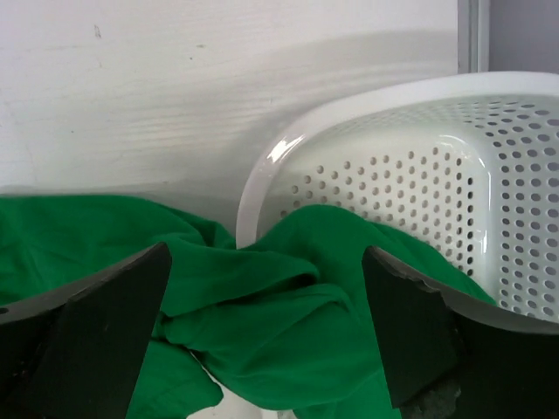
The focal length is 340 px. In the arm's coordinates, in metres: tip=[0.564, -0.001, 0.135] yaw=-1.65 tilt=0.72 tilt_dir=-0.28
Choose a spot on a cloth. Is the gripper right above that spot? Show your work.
Cloth: at (272, 314)
Spot straight below the gripper: (251, 221)
Error right in the image ≈ 0.007 m
Error up in the image ≈ -0.044 m
Image right, in the arm's axes = (cos(yaw), sin(yaw)) = (cos(-1.65), sin(-1.65)) = (-0.079, -0.997)
Image up, in the arm's axes = (-sin(yaw), cos(yaw)) = (0.997, -0.079)
Move = error right * image right + error up * image up = 0.007 * (-0.079, -0.997) + (-0.044) * (0.997, -0.079) = (-0.044, -0.004) m
Goal = tip + move = (0.564, -0.001) + (-0.044, -0.004) = (0.520, -0.005) m
Length of the move = sqrt((-0.044)^2 + (-0.004)^2) = 0.044 m
Lined up (within 0.02 m)? 0.044 >= 0.02, so no
